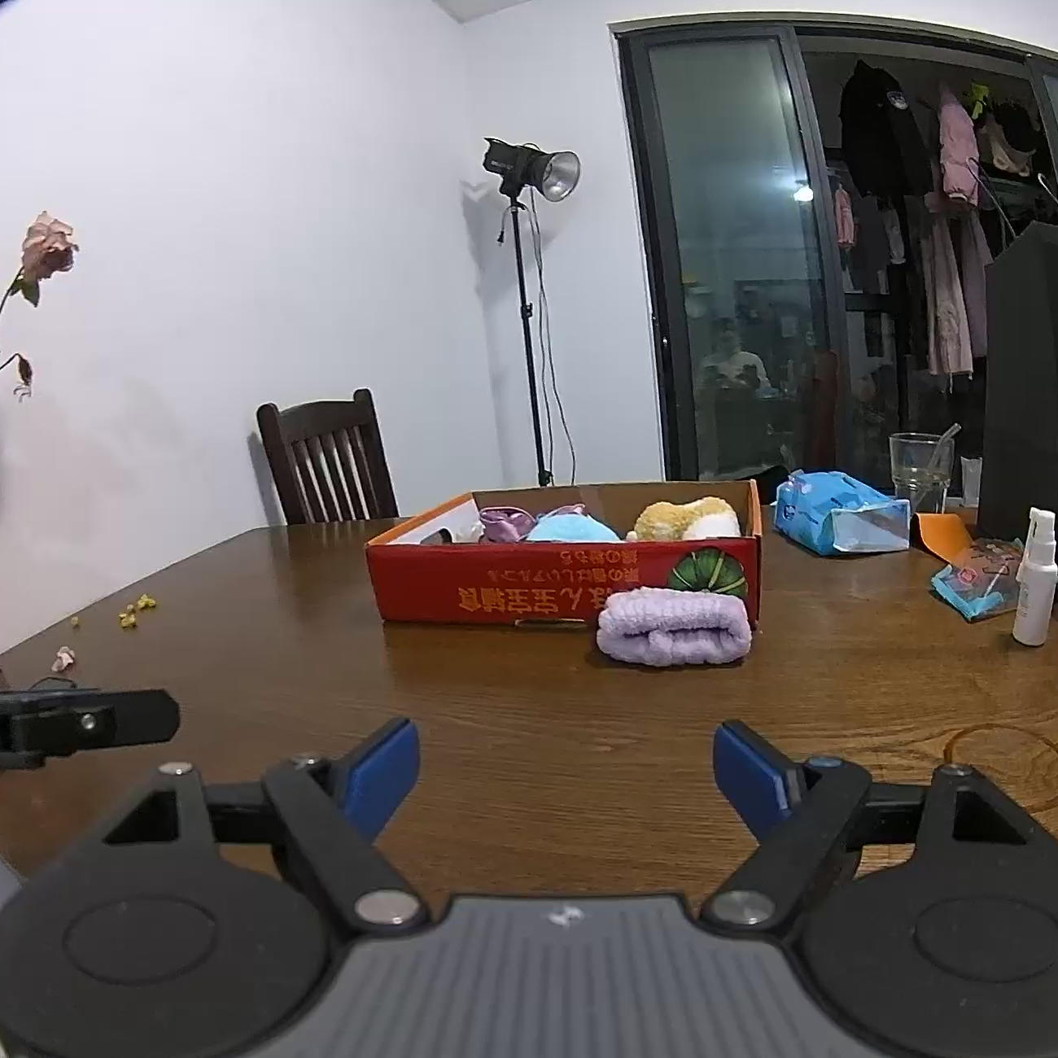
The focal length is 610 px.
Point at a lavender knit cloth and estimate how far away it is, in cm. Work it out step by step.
Location: (645, 626)
Edge pixels: (598, 622), (750, 634)
Size in the image = √((750 - 598)² + (634 - 622)²) = 152 px
True size ≈ 10.1 cm
Depth = focal length · true size / size in the image = 610 · 10.1 / 152 = 40.5 cm
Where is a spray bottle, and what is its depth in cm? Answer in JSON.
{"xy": [1038, 574], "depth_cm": 32.9}
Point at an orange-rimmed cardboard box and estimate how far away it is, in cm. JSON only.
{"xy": [419, 582], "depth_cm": 49.7}
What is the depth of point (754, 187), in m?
1.741
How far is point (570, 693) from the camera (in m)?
0.378
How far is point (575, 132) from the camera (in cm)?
170.7
